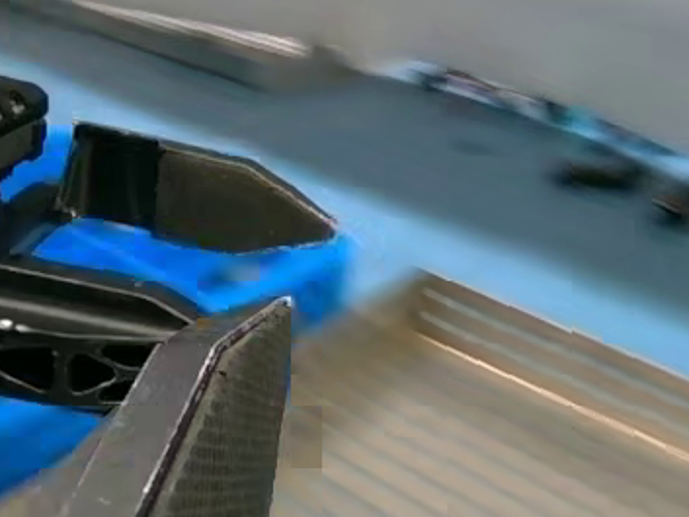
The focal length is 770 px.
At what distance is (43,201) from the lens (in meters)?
0.21

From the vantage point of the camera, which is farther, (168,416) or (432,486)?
(432,486)

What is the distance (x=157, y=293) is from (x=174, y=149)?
6.4 centimetres

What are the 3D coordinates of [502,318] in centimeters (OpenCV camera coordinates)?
(8.2, 3.2, 39.8)

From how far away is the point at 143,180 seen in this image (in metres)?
0.21

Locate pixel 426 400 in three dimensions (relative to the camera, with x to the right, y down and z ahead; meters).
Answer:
(0.040, 0.071, 0.378)

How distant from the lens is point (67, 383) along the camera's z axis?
14.8 centimetres

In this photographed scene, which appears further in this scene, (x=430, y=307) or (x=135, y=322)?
(x=430, y=307)

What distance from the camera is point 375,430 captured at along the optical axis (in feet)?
1.17

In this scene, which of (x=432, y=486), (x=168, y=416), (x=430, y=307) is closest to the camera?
(x=168, y=416)

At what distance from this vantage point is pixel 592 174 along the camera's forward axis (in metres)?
0.71

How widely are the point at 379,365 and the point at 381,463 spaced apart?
0.236 feet

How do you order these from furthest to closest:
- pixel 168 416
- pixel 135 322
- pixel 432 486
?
1. pixel 432 486
2. pixel 135 322
3. pixel 168 416

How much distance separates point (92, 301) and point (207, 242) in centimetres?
6.5

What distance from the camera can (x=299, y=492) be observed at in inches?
12.53

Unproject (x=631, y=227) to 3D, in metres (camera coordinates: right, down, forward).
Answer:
(0.237, -0.026, 0.614)

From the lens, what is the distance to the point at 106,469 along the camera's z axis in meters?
0.07

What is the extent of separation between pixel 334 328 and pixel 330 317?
3.7 cm

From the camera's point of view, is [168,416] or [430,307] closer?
[168,416]

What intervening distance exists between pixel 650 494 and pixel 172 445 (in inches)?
12.26

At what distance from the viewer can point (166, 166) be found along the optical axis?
209mm

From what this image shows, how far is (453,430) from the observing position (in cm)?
36.0

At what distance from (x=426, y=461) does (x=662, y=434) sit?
0.12 meters
